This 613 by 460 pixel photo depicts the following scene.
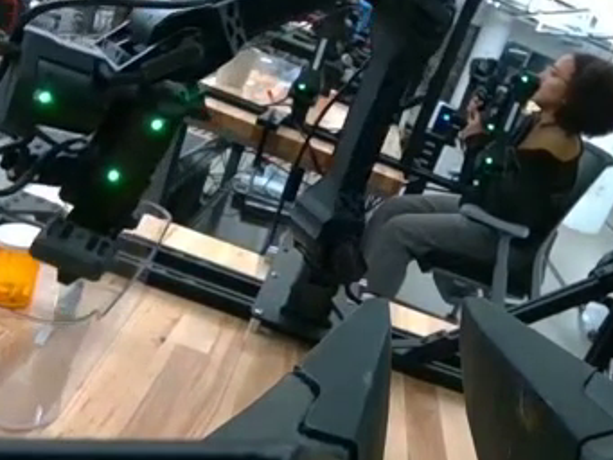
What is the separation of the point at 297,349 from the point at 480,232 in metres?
1.403

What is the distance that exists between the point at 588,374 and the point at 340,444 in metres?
0.035

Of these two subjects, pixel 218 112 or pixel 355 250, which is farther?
pixel 218 112

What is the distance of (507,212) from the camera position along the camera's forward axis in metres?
1.911

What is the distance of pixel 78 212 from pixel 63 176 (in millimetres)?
33

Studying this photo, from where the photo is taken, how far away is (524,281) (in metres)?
1.974

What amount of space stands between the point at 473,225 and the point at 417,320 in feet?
3.971

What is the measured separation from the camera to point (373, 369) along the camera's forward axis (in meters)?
0.075

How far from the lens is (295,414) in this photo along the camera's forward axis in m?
0.064

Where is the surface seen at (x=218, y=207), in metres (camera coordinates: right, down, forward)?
(-0.390, -0.103, 2.732)

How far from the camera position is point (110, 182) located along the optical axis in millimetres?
475

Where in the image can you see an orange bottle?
[17,265]

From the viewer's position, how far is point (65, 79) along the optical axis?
435 mm

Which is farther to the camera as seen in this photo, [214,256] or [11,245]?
[214,256]

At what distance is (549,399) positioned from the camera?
0.064 m

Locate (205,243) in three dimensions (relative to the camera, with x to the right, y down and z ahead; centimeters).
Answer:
(-13.6, 1.9, 83.4)

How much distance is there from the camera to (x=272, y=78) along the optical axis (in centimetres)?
204.1

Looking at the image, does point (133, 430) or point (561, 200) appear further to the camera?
point (561, 200)
